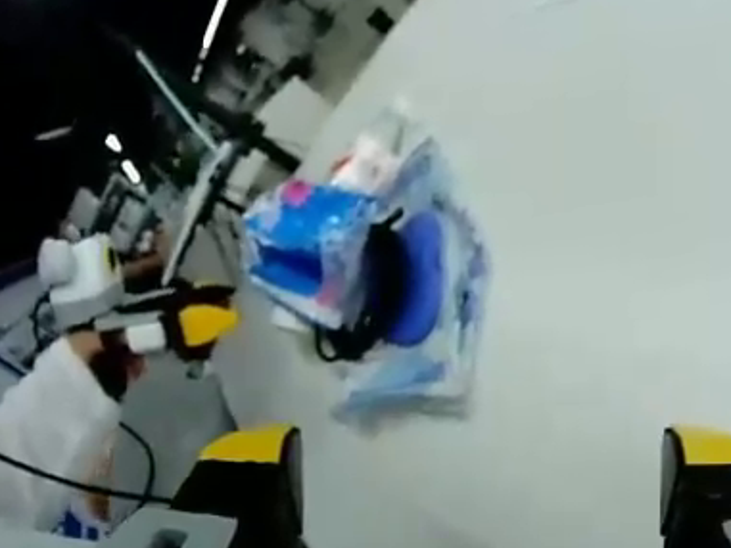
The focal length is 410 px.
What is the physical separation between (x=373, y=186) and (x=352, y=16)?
172.03 inches

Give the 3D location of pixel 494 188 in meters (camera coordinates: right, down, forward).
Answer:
(0.090, -0.061, 0.274)

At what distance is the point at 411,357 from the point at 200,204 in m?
0.543

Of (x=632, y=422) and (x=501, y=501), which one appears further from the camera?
(x=501, y=501)

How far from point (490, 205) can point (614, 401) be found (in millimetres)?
164

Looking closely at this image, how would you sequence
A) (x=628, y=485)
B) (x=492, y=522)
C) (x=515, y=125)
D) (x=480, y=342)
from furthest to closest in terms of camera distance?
1. (x=515, y=125)
2. (x=480, y=342)
3. (x=492, y=522)
4. (x=628, y=485)

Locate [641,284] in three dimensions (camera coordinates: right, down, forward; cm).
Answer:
(12.6, 0.6, 15.7)

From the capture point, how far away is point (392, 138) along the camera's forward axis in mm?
405

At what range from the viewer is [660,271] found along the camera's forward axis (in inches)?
5.91

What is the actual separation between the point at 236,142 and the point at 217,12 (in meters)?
4.507

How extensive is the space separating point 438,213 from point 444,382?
5.20 inches

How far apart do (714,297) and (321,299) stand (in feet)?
0.861

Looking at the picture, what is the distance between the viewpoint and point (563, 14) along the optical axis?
0.307m

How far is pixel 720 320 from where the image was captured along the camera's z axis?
0.387ft

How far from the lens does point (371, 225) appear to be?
30.3cm

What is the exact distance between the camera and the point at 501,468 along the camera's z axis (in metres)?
0.178

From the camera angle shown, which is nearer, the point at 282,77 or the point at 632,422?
the point at 632,422

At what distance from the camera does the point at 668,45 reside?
0.189 meters

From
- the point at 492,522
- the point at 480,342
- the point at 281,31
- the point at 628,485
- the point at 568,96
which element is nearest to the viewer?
the point at 628,485

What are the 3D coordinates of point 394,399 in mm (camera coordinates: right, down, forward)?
(15, 79, 247)

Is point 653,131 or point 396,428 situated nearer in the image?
point 653,131

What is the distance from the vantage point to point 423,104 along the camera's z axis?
1.465 ft

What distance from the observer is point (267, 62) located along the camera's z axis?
428.0 cm
